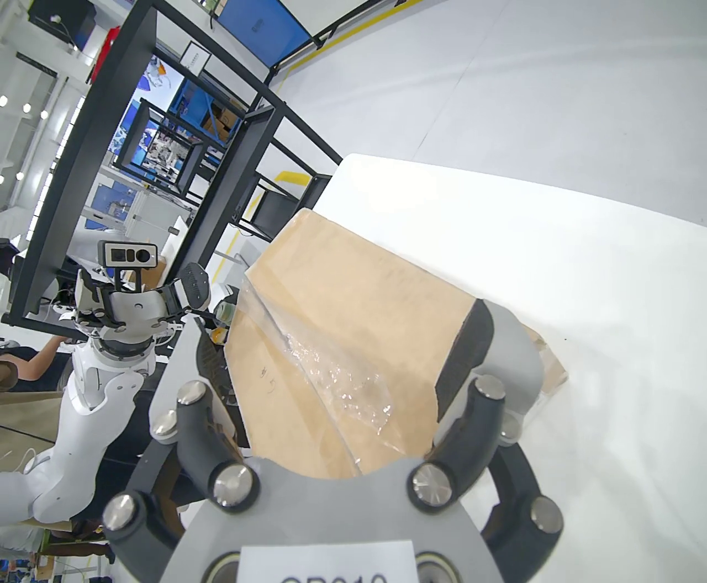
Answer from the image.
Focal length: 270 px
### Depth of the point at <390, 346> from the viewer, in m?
0.18 meters

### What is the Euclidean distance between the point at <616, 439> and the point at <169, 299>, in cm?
47 centimeters

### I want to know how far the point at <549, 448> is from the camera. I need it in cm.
23 centimeters

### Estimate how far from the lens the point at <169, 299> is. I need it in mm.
330 millimeters

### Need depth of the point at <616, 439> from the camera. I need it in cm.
20 centimeters

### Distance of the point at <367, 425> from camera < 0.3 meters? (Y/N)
Y

